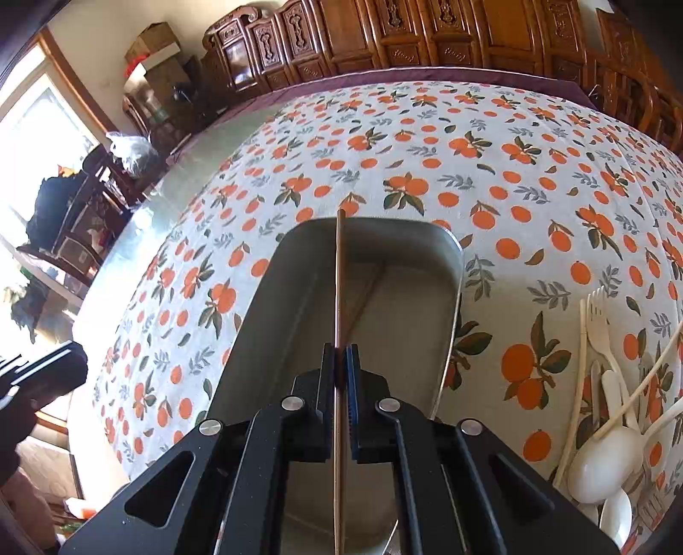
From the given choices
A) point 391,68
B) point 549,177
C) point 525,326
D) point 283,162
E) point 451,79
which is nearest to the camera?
point 525,326

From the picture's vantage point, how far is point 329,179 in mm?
296

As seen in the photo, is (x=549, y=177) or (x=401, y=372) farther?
(x=549, y=177)

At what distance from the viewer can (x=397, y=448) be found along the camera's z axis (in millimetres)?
65

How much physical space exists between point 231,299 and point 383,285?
0.153m

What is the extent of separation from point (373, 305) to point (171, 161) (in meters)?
1.576

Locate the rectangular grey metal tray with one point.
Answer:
(453, 273)

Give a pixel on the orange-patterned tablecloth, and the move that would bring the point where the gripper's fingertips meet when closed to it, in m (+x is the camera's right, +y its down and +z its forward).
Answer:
(426, 150), offset (0.102, -0.201, 0.142)

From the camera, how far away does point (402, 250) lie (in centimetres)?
18.2

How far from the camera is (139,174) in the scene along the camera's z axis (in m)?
1.210

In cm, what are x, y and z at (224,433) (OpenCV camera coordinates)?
(-3.4, 4.3, 6.4)

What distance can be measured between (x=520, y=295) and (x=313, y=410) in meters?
0.167

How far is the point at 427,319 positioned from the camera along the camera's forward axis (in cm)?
17.6

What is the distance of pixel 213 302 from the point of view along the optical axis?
0.258m

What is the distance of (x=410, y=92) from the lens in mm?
377

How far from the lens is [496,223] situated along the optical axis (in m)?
0.195

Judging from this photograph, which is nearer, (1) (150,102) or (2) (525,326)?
(2) (525,326)

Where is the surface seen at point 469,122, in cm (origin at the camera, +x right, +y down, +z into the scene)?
(18.0, -23.0, 28.0)

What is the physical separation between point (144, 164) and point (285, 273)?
1.786 meters

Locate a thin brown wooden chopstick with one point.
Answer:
[338,277]
